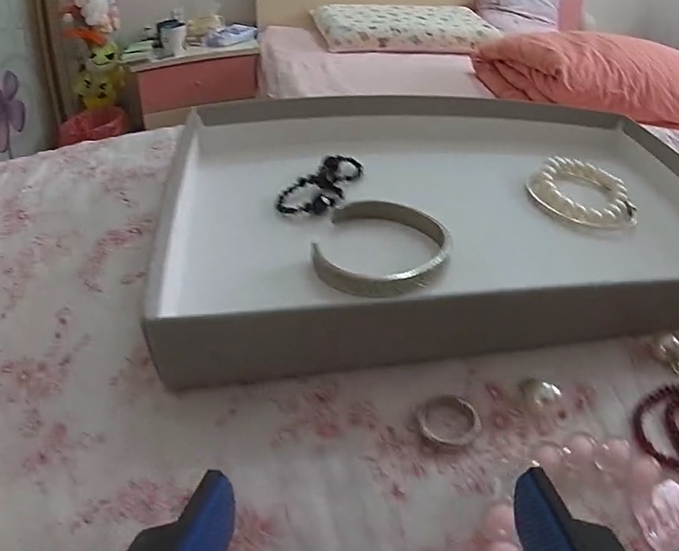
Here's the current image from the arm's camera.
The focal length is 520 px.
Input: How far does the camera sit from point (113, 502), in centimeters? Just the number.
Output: 14.3
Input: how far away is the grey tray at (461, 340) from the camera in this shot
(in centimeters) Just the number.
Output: 18.6
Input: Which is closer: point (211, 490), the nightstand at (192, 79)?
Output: point (211, 490)
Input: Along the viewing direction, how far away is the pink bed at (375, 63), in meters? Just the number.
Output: 1.564
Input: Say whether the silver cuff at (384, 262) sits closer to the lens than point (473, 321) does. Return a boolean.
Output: False
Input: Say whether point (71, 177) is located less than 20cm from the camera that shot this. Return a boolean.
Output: False
